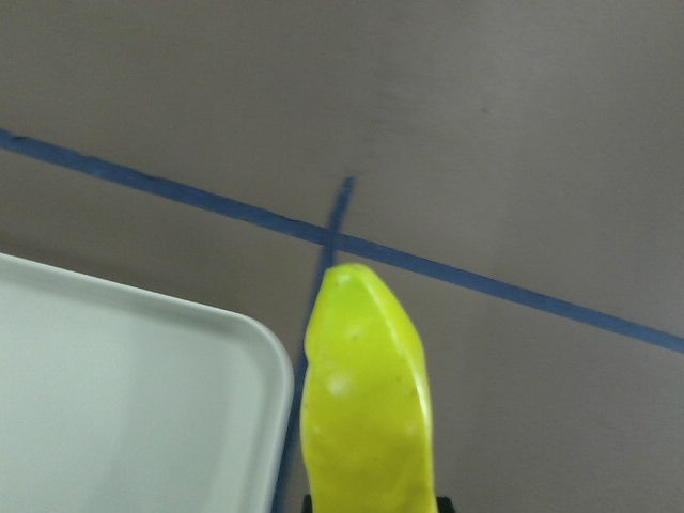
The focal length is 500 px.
<question>Which is at less depth: the spot at pixel x=275, y=424 or the spot at pixel x=487, y=104?</question>
<answer>spot at pixel x=275, y=424</answer>
<question>how much further back is the spot at pixel x=369, y=86 compared to the spot at pixel x=10, y=491
Answer in inches. Digits only.</question>
<answer>3.0</answer>
<question>How far away from the viewer does the spot at pixel x=647, y=112 sit? Answer in inches. Digits only.</question>
<answer>14.0</answer>
<question>Given 20 in, is the spot at pixel x=269, y=476 nearer the camera than that? Write 1 for yes and 0 for no.</question>
<answer>1</answer>
